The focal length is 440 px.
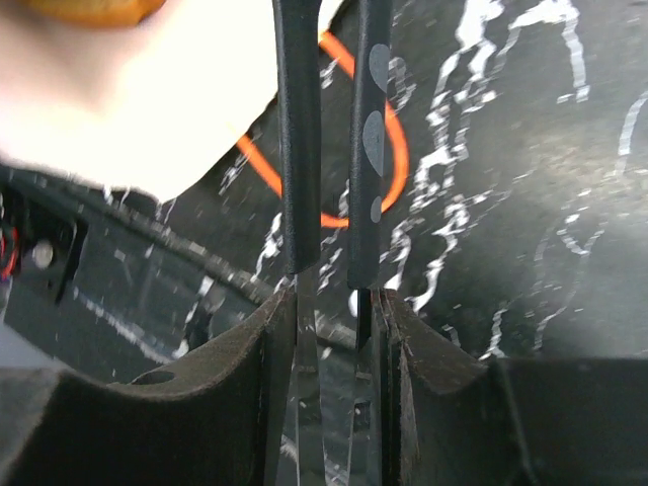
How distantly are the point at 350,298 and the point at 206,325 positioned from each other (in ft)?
0.348

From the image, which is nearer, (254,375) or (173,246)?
(254,375)

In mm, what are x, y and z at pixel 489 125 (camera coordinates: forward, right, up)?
(216, 84, 60)

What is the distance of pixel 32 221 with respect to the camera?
1.179 ft

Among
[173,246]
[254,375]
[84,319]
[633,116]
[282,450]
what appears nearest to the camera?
[254,375]

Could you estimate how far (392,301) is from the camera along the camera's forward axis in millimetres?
125

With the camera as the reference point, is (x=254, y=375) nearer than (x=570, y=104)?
Yes

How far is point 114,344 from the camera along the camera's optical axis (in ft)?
1.069

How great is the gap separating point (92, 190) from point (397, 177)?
0.233 m

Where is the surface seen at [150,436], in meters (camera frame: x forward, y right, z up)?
(0.051, -0.020, -0.022)

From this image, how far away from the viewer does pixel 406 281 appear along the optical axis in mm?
235

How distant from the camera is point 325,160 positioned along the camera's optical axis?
254mm

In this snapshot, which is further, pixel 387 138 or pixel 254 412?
pixel 387 138

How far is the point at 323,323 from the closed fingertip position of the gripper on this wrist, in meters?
0.111

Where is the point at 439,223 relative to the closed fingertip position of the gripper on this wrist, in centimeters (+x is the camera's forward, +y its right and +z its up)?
(7.8, 5.8, 2.9)

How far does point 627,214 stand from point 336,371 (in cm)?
17.1

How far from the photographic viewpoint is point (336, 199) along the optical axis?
0.251 metres

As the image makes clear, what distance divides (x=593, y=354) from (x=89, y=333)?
1.089 ft

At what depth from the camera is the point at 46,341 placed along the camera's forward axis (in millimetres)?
358

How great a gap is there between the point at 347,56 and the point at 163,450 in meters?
0.234

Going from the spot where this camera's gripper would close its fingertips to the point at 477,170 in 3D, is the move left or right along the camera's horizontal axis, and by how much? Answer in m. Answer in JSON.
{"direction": "right", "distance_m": 0.075}

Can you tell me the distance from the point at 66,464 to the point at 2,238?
39.7cm

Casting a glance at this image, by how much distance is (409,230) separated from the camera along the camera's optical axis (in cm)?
23.4

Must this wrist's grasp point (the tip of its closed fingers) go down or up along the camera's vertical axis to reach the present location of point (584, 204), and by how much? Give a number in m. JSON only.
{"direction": "up", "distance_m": 0.037}

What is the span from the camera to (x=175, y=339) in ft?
0.999

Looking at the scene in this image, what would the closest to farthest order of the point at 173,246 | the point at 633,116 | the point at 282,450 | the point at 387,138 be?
the point at 633,116 < the point at 387,138 < the point at 282,450 < the point at 173,246

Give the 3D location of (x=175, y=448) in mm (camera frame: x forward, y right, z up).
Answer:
(55, -18, -25)
